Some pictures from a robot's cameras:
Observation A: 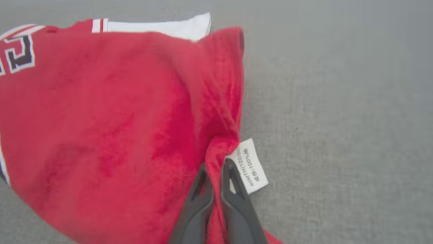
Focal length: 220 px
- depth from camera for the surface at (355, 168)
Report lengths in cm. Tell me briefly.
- Maybe 12.1 cm.
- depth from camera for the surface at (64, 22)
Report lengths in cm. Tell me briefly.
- About 29.3 cm.
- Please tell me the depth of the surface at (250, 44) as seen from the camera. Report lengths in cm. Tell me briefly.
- Estimated at 21.6 cm.
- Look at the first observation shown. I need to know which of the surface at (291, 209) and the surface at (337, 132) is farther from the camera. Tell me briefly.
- Probably the surface at (337, 132).
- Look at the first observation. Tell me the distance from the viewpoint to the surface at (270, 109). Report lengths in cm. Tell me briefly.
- Roughly 15.4 cm from the viewpoint.
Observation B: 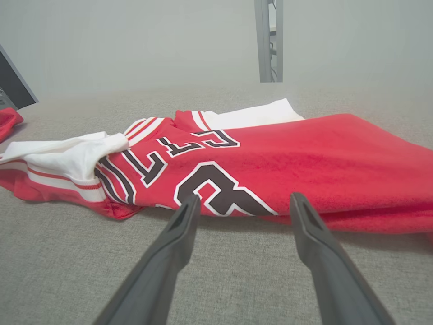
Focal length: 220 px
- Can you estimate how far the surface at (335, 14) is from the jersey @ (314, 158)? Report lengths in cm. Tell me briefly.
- Somewhere around 57.6 cm.
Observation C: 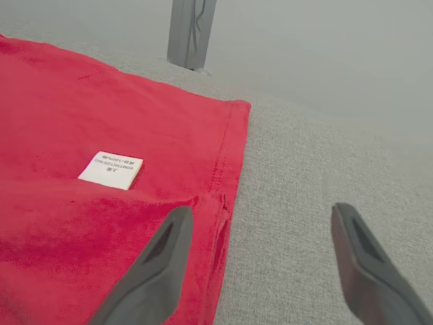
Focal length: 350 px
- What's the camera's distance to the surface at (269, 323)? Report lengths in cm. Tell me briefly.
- Close to 15.4 cm.
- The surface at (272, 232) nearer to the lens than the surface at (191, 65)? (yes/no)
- Yes
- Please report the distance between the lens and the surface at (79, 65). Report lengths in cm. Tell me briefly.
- Approximately 28.3 cm.
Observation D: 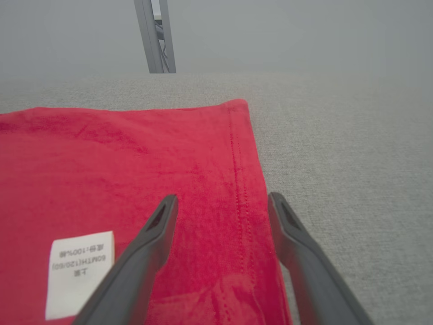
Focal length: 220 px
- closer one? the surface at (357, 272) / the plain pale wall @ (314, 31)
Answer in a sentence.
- Pretty sure it's the surface at (357, 272).
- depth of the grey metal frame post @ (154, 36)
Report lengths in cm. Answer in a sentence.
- I'd say 54.6 cm.
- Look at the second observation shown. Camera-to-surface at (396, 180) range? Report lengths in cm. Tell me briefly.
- Somewhere near 11.9 cm.
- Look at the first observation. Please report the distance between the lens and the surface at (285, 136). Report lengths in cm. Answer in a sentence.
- I'd say 13.7 cm.
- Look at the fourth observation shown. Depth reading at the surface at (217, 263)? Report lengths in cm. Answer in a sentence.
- The surface at (217, 263) sits about 10.0 cm away.
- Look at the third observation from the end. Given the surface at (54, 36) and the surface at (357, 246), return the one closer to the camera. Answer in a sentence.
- The surface at (357, 246) is nearer.
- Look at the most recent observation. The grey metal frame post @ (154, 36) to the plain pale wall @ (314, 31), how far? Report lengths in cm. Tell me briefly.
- Around 37.2 cm.
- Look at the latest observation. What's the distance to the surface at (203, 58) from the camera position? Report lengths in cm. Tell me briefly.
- 57.5 cm.
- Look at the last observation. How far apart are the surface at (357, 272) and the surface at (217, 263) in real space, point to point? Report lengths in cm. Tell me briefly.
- approx 6.6 cm
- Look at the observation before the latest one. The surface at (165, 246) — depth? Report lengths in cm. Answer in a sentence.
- That's 8.7 cm.
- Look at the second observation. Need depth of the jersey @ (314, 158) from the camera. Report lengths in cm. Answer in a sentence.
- It's roughly 13.9 cm from the lens.
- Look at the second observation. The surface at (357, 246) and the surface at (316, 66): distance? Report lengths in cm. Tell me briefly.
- Roughly 60.7 cm in a straight line.
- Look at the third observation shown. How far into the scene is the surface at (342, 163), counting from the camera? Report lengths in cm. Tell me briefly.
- Close to 28.0 cm.
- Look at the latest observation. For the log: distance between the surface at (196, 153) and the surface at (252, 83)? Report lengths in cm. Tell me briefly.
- Somewhere around 14.7 cm.
